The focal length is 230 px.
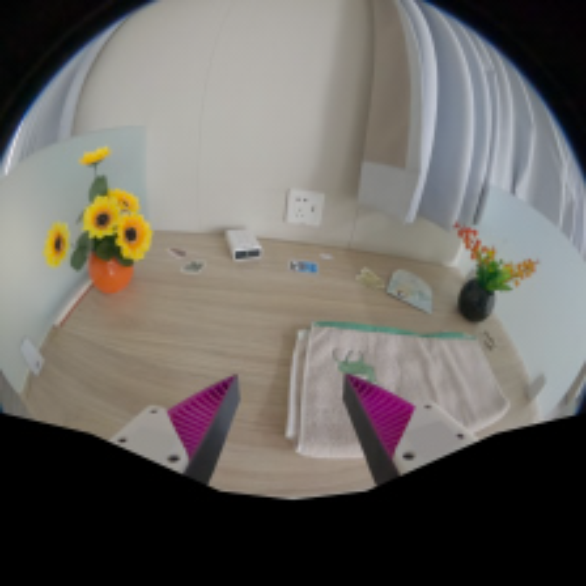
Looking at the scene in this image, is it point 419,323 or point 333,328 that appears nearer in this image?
point 333,328

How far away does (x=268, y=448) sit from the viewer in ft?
0.649

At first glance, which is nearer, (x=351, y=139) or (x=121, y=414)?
(x=121, y=414)

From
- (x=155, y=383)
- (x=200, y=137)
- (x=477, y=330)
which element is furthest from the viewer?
(x=200, y=137)

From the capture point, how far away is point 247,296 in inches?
15.50

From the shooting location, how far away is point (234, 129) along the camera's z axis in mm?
414

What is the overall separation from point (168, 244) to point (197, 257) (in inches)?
4.52

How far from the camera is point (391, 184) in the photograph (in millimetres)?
372

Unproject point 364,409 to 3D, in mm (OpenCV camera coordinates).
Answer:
(38, 62, 106)

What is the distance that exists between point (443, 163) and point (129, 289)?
723 millimetres

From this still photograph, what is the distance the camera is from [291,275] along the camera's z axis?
46.2cm

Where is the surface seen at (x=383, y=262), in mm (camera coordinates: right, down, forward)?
(236, -77, 567)

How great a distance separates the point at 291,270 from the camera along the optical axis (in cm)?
47.9

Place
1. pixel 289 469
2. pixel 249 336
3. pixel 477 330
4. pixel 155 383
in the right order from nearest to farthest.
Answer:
pixel 289 469
pixel 155 383
pixel 249 336
pixel 477 330

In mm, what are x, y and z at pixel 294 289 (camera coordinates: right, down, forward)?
(2, -6, 429)

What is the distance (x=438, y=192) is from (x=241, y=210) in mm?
484

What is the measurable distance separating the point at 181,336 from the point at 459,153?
0.654 metres

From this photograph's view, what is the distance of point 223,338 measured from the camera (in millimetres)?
313

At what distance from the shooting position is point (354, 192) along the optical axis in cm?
51.3

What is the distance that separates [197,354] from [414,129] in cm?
51.3

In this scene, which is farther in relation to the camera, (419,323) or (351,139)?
(351,139)

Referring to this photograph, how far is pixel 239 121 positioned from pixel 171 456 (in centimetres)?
57.3

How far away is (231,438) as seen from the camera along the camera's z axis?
20.1cm
